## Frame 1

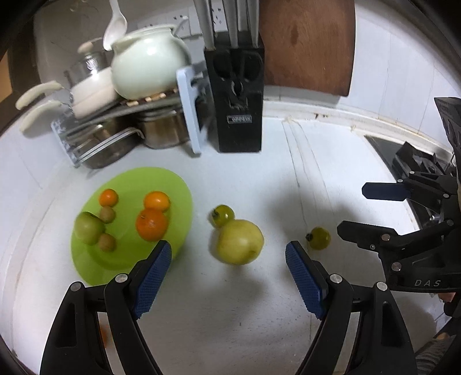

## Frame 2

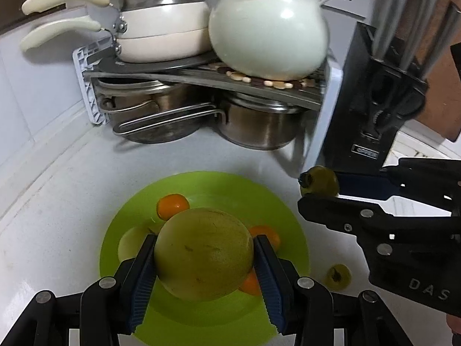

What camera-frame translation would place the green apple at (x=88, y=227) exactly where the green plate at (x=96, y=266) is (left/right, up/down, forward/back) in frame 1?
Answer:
1.7 centimeters right / 5.2 centimeters down / 1.1 centimeters back
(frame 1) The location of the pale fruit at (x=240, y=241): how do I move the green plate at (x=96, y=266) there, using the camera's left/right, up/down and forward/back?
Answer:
19.3 centimeters right / 5.3 centimeters up / 1.3 centimeters back
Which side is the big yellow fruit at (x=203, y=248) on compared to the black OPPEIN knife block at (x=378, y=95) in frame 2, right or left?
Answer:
left
